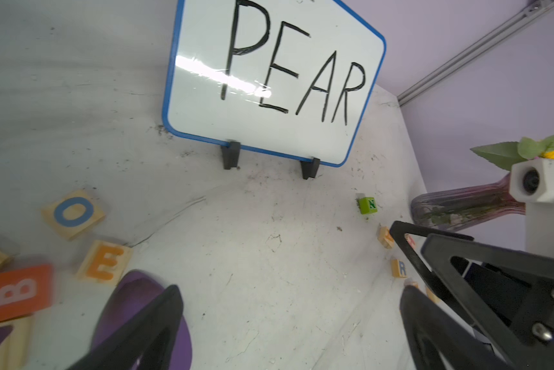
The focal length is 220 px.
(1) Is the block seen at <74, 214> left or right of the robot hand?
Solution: Left
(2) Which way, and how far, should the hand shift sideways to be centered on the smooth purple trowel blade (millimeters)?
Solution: Left 141 mm
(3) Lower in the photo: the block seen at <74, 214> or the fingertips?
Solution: The fingertips
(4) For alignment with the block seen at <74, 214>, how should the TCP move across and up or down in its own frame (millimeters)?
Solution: Left 186 mm, down 23 mm
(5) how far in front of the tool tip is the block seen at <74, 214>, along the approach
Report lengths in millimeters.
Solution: 87 mm
